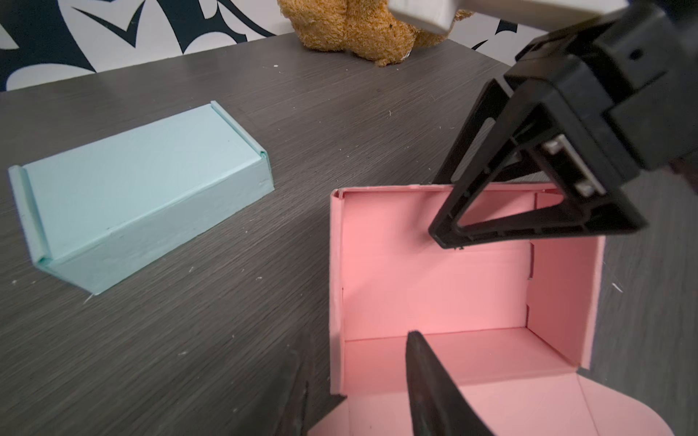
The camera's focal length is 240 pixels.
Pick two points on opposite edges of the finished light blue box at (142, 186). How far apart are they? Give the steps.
Physical size: about 11.0 cm
Opposite edges: (124, 132), (164, 254)
Size in the image = sqrt((164 - 124)^2 + (254 - 132)^2) = 128 px
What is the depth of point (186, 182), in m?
0.19
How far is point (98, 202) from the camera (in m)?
0.17
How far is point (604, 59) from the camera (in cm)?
7.9
